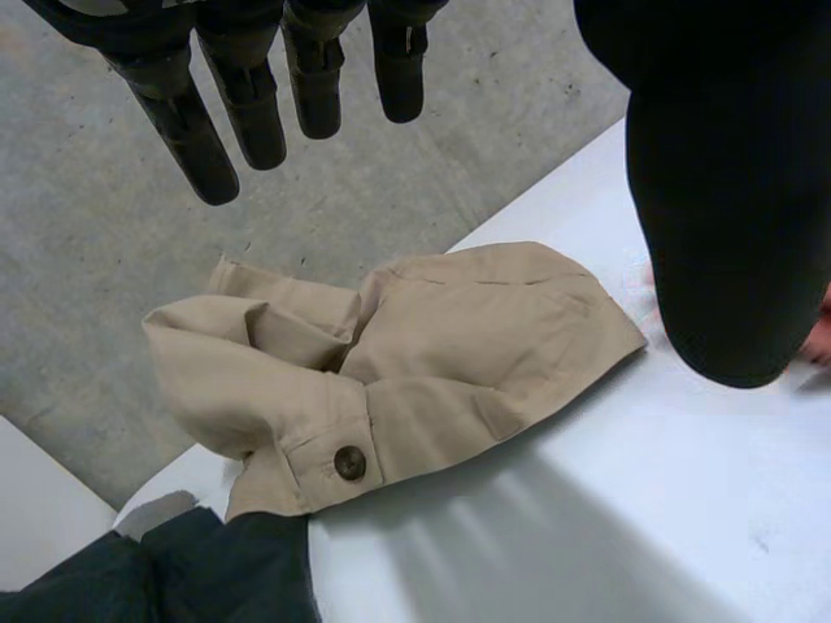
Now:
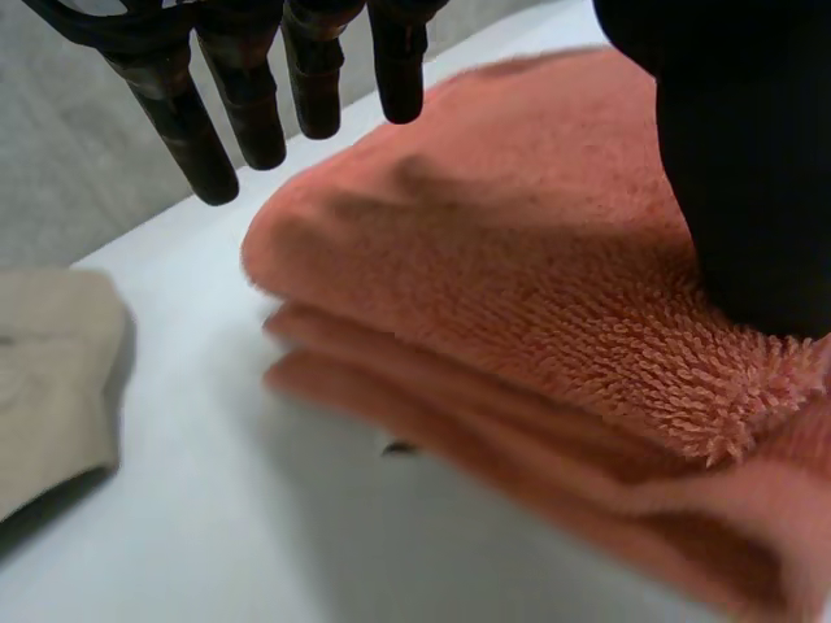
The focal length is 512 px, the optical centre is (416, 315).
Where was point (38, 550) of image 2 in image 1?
[618, 394]
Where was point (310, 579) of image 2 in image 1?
out of view
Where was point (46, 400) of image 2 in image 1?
[591, 308]
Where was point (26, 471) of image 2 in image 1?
[601, 346]
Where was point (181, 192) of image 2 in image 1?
[510, 194]
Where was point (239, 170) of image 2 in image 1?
[558, 170]
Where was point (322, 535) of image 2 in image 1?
out of view
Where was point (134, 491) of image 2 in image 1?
[673, 360]
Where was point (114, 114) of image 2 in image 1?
[468, 137]
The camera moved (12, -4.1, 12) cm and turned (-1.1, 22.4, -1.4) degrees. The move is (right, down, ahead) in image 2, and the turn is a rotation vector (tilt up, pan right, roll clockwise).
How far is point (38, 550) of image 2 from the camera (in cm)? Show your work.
In image 1: (618, 394)
Lens distortion: small
With the camera's turn undone = (618, 394) rotated by (1.1, -22.4, 1.4) degrees = (406, 381)
Disparity in x = 406 - 38 = 368 px
Pixels from centre = 406 - 416 = -10 px
Depth = (focal length · move right - pixels from centre · move ahead) / disparity = (512 · 12 - (-10) · 12) / 368 = (6144 - (-120)) / 368 = 6264 / 368 = 17.0 cm
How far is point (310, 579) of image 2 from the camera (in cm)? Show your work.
In image 1: out of view, so can't triangulate
Depth by eye ≈ 12.9 cm
